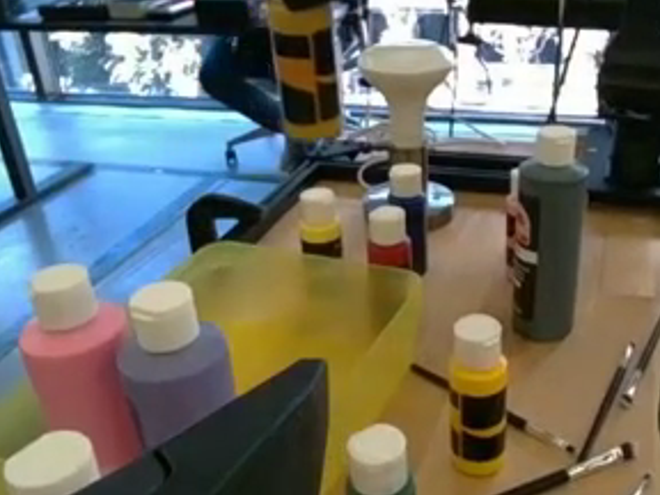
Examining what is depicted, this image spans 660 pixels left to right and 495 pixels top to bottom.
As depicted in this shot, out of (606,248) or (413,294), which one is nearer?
(413,294)

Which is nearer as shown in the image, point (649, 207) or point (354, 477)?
point (354, 477)

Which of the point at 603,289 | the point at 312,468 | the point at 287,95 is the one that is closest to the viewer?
the point at 312,468

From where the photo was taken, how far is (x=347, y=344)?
58.1 centimetres

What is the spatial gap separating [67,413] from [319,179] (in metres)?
0.55

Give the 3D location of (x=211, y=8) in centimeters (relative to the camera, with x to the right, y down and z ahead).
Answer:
(-32.4, -67.4, 216.1)

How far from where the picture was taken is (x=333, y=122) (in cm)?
41.9

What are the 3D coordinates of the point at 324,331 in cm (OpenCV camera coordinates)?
(-0.3, 6.7, 59.3)

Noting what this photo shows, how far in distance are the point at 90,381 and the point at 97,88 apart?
151.48 inches

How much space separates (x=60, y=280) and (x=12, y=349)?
1987 millimetres

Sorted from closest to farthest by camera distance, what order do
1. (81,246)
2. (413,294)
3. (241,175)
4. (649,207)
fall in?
(413,294) → (649,207) → (81,246) → (241,175)

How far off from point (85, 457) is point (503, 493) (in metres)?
0.26

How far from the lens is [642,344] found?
0.54 meters

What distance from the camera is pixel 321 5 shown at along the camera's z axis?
0.38 meters

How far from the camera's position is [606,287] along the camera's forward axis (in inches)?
24.56

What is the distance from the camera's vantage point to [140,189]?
315.2cm

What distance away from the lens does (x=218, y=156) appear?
3.39 meters

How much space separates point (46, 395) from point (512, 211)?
37.1cm

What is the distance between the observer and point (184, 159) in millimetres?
3395

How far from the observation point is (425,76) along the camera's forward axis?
2.273ft

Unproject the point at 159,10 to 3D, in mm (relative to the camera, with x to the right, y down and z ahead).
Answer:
(-469, -664, 2165)

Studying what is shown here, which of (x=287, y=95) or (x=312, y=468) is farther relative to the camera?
(x=287, y=95)

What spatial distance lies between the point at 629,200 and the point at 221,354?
55.1 cm
